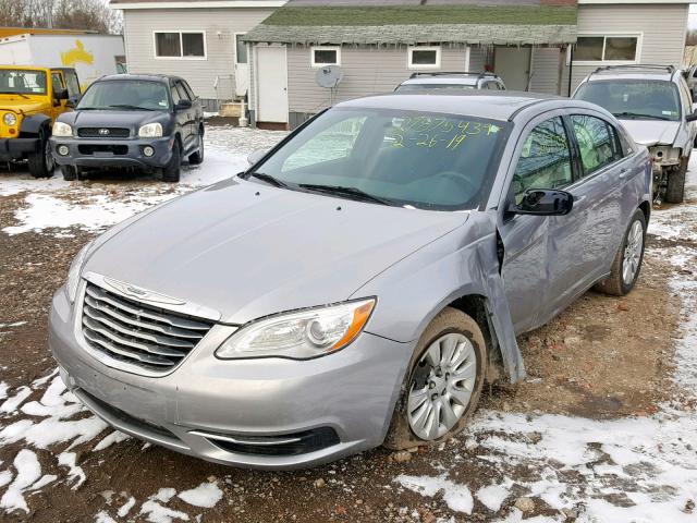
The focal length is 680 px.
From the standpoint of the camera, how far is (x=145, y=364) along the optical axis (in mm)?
2773

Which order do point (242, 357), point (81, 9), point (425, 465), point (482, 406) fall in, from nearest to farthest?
point (242, 357) → point (425, 465) → point (482, 406) → point (81, 9)

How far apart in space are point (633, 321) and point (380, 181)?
2590 mm

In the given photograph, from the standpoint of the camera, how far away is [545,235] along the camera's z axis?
3953mm

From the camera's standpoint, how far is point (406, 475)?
3129 mm

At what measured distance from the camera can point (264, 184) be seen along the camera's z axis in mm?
4094

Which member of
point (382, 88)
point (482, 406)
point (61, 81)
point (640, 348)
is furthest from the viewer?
point (382, 88)

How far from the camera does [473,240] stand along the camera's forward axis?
3346 millimetres

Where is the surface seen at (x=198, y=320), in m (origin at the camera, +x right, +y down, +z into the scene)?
(-0.60, 0.24, 2.73)

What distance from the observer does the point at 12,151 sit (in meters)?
10.5

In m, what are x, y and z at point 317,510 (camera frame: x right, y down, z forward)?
(-0.13, 1.07, 2.90)

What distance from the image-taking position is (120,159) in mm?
10133

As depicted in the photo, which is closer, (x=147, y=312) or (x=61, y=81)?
(x=147, y=312)

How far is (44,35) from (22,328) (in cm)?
2219

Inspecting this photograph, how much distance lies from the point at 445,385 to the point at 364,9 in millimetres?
18971

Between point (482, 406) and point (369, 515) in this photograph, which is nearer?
point (369, 515)

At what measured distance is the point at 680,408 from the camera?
3.86 m

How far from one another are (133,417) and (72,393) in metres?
0.88

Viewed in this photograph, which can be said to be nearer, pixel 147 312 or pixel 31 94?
pixel 147 312

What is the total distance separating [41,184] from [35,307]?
6.02 metres

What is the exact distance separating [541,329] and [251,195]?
2.44 meters

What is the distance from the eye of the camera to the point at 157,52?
23141mm

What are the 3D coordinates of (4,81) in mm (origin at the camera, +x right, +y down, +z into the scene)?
(-5866, -3077, 11555)
